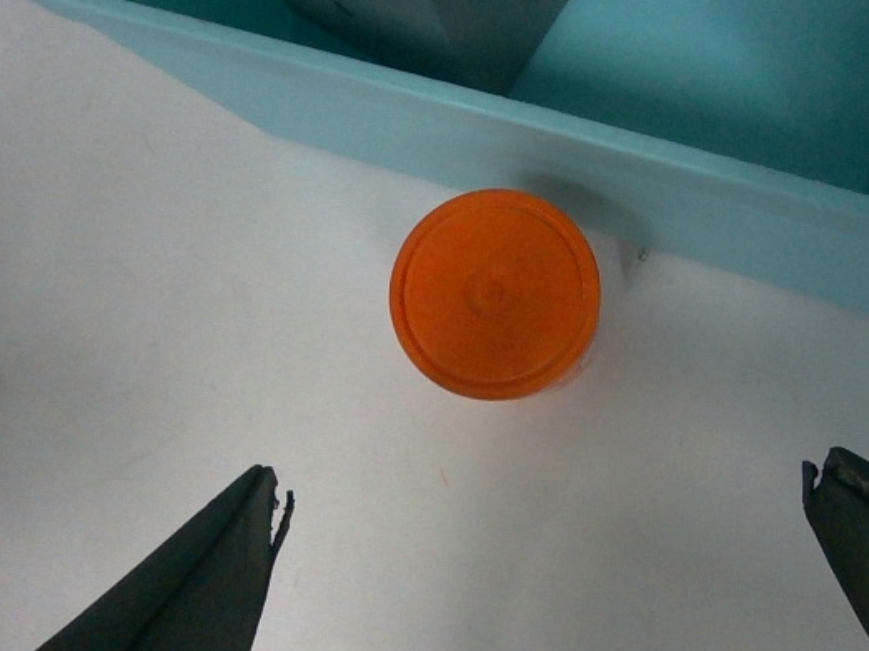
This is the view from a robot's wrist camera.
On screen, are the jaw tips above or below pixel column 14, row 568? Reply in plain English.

The jaw tips appear above pixel column 14, row 568 in the frame.

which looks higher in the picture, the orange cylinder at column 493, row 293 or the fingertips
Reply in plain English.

The orange cylinder at column 493, row 293 is higher in the picture.

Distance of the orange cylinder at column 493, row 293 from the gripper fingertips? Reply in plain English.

The orange cylinder at column 493, row 293 is located 2.0 inches from the end effector's fingertips.

